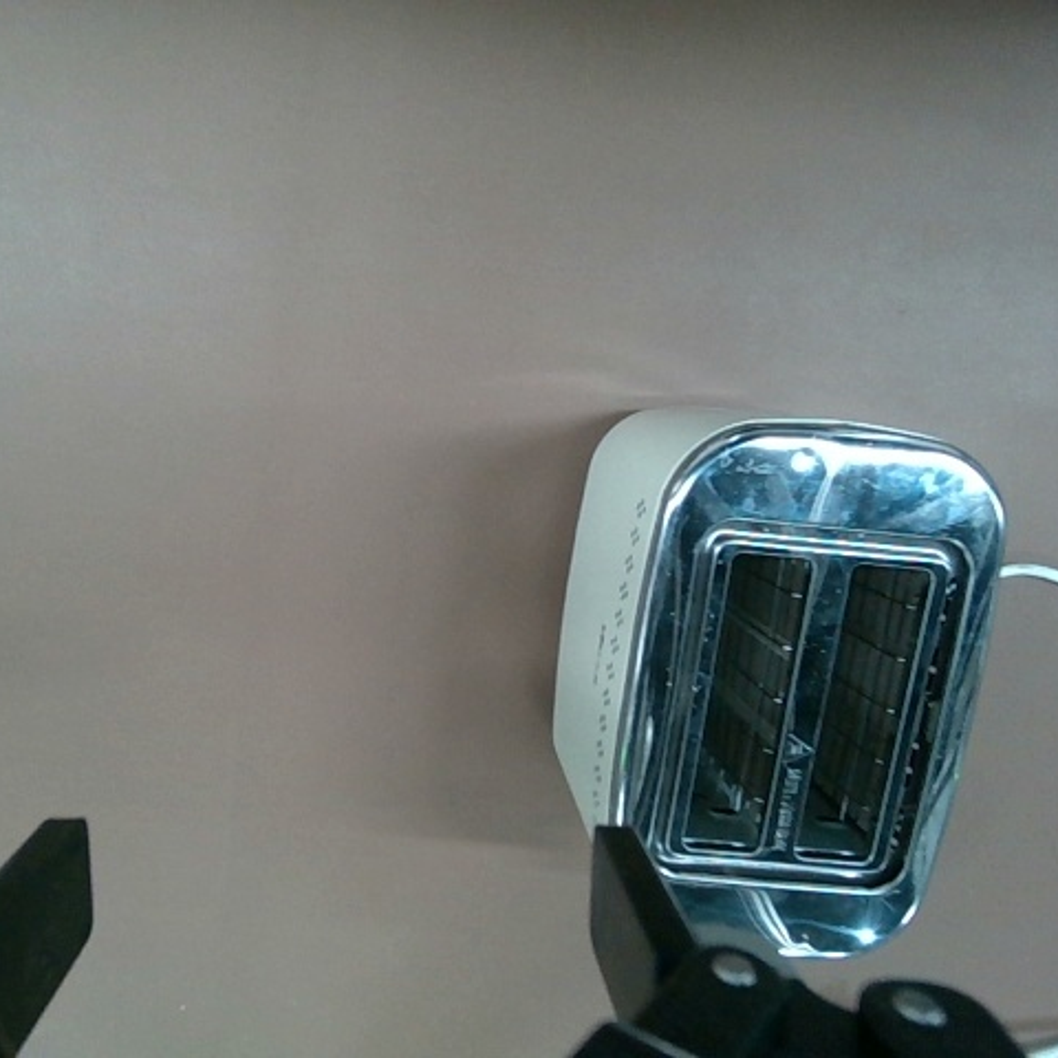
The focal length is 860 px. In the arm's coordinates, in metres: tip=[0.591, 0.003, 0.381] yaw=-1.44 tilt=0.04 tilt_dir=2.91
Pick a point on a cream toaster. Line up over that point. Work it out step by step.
Cream toaster: at (807, 686)
Where the gripper would land: (391, 533)
Gap right in the image ≈ 0.186 m
Gap up in the image ≈ -0.042 m
Image right, in the arm's axes = (cos(yaw), sin(yaw)) = (cos(-1.44), sin(-1.44)) = (0.130, -0.991)
Image up, in the arm's axes = (-sin(yaw), cos(yaw)) = (0.991, 0.130)
Move = gap right × image right + gap up × image up = 0.186 × (0.130, -0.991) + (-0.042) × (0.991, 0.130) = (-0.017, -0.190) m
New position = tip + move = (0.591, 0.003) + (-0.017, -0.190) = (0.574, -0.187) m
Distance to move = √((-0.017)² + (-0.190)²) = 0.191 m
Lined up before the move (within 0.02 m)? 0.191 ≥ 0.02, so no
